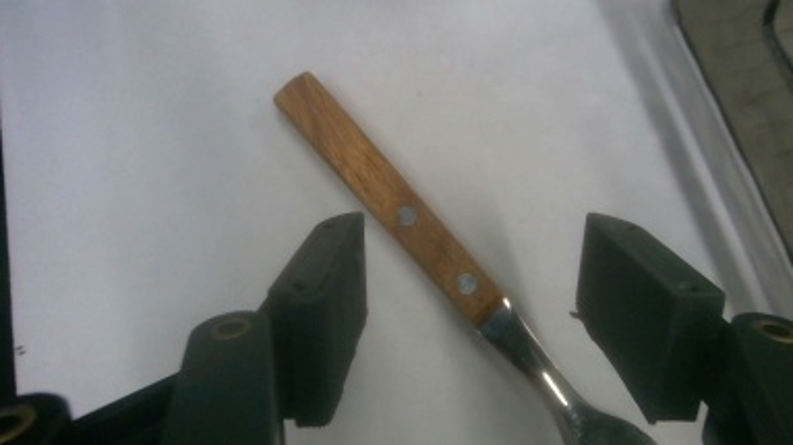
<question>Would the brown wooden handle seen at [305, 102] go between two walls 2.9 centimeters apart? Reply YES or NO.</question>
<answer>YES.</answer>
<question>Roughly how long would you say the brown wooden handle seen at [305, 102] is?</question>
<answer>Roughly 9.7 centimeters.</answer>
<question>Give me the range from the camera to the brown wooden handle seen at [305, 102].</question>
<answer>Roughly 14.6 centimeters.</answer>
